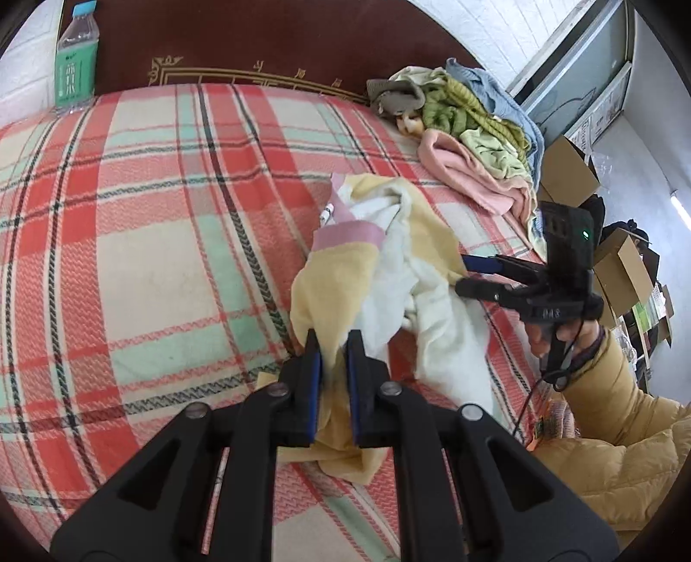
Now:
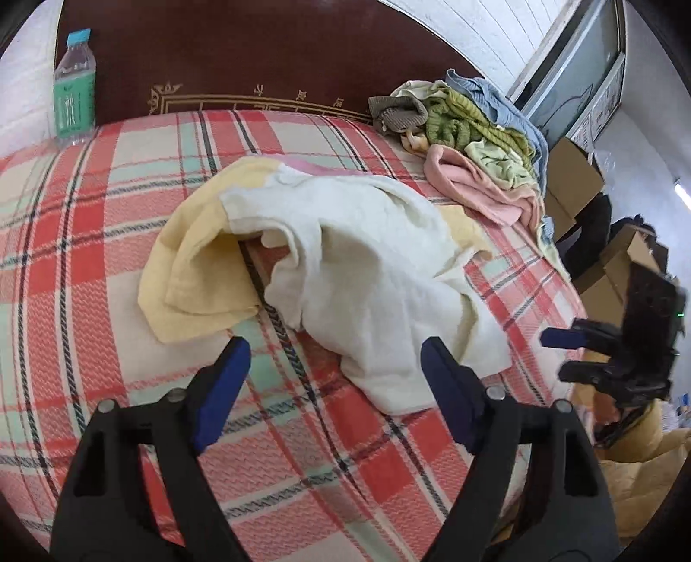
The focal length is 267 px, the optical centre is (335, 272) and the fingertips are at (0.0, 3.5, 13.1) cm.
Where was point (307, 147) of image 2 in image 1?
[303, 122]
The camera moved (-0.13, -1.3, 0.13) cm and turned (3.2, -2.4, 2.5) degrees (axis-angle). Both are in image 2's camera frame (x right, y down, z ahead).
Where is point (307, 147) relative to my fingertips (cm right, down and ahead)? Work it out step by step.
Match in image 1: (303, 122)
Lens distortion: too large to triangulate
Depth by eye: about 29.9 cm
Right of the camera: about -3.4 cm
Down from the camera: about -15.2 cm
Offset = (right, down, depth) - fingertips = (-3.4, -15.2, 29.9) - (0.0, 3.5, 13.1) = (-3.4, -18.7, 16.8) cm
Is that point where the fingertips would close? no
